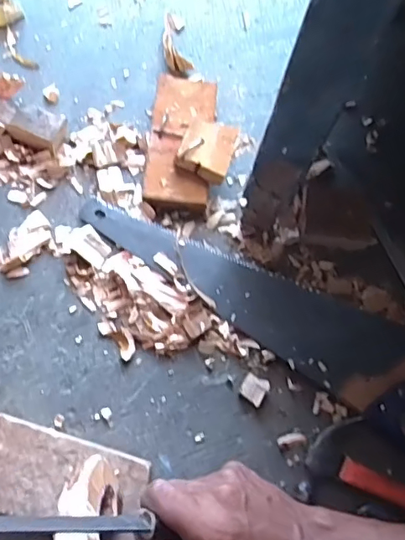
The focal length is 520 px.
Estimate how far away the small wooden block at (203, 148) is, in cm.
63.4
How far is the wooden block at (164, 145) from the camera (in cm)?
67.3
